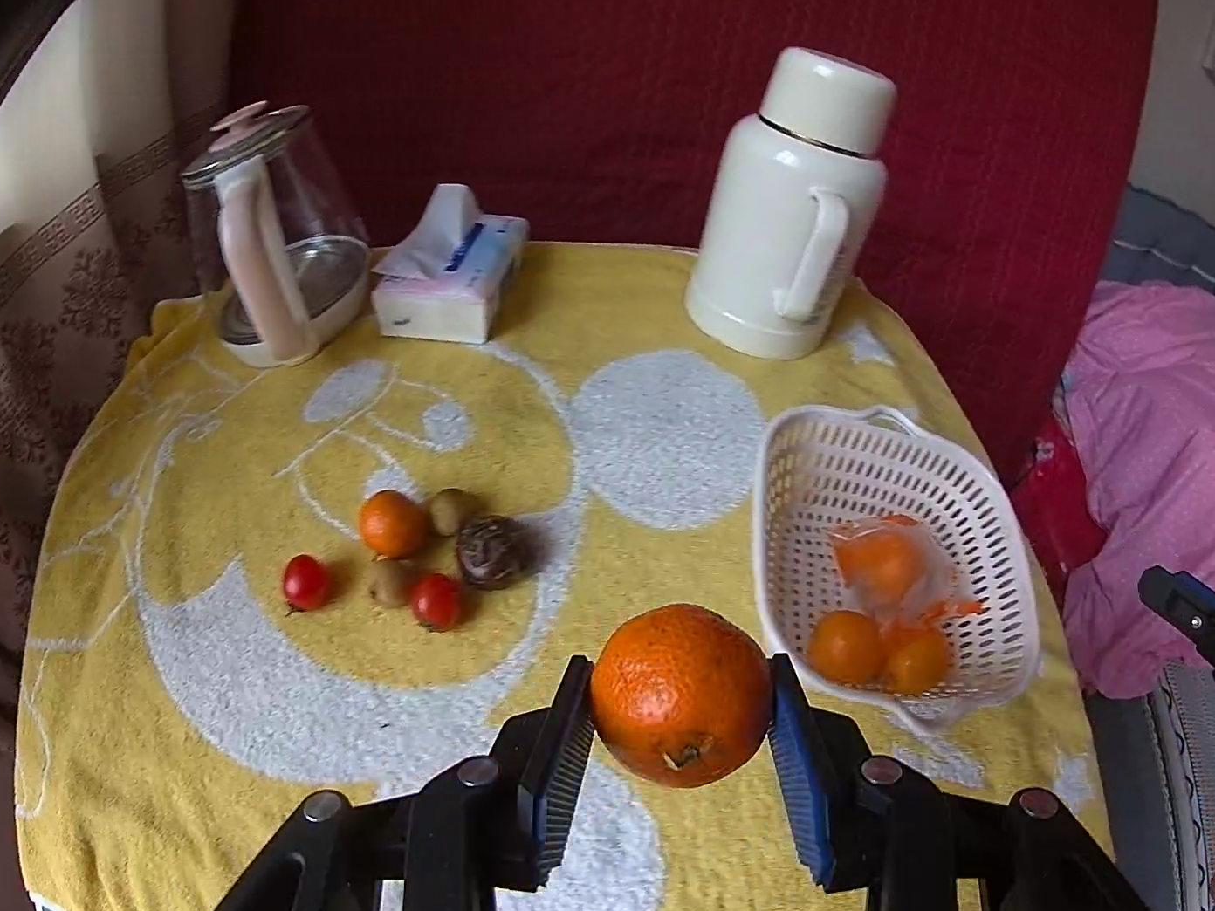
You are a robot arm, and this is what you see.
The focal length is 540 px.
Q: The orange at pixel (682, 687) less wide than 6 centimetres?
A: Yes
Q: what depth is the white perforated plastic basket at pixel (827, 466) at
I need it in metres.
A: Approximately 0.314 metres
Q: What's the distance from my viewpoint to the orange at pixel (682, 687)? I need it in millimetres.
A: Approximately 96 millimetres
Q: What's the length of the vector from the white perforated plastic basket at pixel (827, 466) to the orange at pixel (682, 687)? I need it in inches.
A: Approximately 9.6 inches
